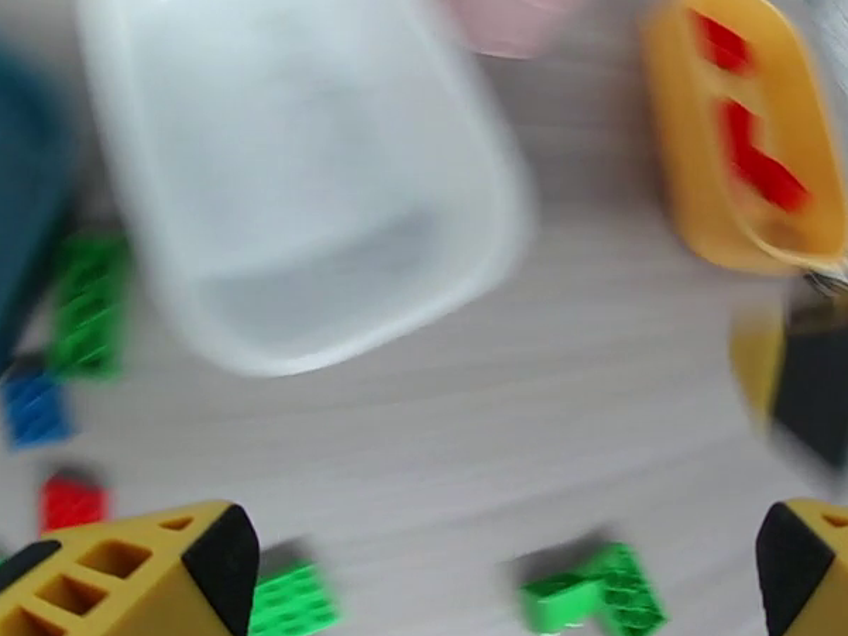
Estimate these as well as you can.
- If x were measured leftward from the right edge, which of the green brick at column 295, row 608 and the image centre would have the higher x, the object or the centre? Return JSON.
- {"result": "the object"}
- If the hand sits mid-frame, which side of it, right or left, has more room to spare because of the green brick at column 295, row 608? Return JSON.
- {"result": "right"}
